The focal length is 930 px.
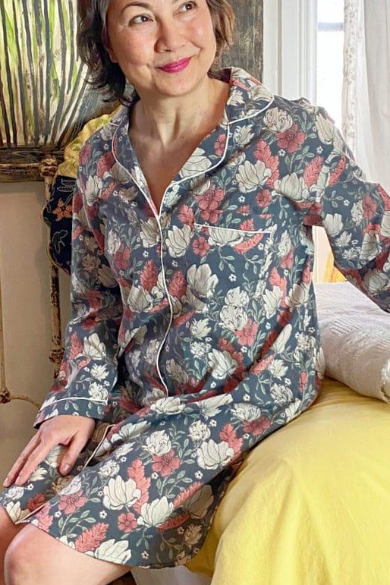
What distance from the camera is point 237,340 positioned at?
4.90 ft

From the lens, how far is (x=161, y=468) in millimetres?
1414

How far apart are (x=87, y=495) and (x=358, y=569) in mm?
400

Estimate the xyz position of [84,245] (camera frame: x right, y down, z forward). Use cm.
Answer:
(-21, -9, 172)

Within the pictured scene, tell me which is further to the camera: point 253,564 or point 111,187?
point 111,187

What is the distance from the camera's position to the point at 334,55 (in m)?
2.68

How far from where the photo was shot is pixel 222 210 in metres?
1.48

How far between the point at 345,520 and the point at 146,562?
322mm

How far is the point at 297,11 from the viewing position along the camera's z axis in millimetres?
2410

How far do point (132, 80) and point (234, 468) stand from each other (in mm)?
656

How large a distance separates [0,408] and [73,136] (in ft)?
2.28

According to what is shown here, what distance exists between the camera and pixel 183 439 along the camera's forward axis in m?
1.44

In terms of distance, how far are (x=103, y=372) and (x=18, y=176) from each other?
739 millimetres

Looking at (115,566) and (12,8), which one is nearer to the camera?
(115,566)

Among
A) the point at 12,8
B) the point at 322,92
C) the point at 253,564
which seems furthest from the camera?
the point at 322,92

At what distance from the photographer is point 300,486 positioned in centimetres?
127

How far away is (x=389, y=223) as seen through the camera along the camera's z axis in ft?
4.86

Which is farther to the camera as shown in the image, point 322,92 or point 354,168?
point 322,92

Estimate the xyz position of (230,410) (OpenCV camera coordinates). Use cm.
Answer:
(6, 18, 147)

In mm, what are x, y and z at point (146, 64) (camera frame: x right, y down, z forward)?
(-80, -377, 1508)

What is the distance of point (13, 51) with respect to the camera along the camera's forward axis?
2.15m

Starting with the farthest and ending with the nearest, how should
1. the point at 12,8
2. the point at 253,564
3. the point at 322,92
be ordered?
the point at 322,92, the point at 12,8, the point at 253,564

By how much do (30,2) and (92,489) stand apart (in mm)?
1263
